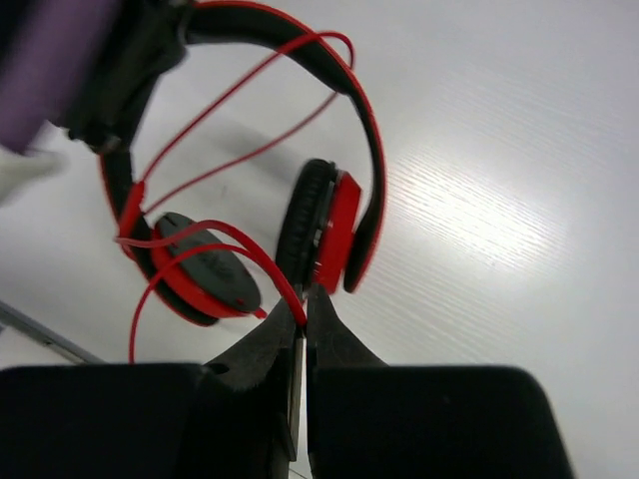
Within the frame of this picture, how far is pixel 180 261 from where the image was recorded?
0.677 ft

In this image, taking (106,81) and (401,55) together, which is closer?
(106,81)

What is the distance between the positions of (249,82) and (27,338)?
0.307m

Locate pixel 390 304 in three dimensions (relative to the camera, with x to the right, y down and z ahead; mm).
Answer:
(60, 54, 344)

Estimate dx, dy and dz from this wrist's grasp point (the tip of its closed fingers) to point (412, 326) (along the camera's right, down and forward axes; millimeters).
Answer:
(84, 54, 192)

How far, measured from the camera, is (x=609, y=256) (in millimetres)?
341

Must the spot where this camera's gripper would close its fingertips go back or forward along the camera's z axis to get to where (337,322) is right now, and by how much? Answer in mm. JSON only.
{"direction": "back", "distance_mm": 47}

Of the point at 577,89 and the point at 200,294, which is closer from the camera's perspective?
the point at 200,294

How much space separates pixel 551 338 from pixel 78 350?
415 millimetres

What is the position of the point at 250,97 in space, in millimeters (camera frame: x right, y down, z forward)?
(-66, -134, 364)

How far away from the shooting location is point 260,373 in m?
0.069

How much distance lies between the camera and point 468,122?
0.355m

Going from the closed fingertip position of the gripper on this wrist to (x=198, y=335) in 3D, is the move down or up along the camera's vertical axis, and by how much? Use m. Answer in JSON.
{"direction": "down", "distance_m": 0.063}

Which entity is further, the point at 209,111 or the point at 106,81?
the point at 209,111

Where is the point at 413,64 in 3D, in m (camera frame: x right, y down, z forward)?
(0.085, -0.164, 0.362)

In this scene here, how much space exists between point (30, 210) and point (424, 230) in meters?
0.362

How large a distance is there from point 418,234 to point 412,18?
0.203m

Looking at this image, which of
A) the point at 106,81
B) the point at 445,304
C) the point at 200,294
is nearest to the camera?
the point at 106,81

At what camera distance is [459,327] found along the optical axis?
13.40 inches

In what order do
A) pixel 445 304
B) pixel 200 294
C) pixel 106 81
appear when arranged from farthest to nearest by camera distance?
1. pixel 445 304
2. pixel 200 294
3. pixel 106 81

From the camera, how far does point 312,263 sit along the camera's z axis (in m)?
0.208

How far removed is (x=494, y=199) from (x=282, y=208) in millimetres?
189

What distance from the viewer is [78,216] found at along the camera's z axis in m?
0.359

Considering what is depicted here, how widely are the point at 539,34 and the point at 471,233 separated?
197 mm

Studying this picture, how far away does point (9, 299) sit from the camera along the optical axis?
1.161ft

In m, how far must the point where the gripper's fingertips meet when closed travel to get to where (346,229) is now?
0.070

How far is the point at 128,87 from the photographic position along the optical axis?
0.514ft
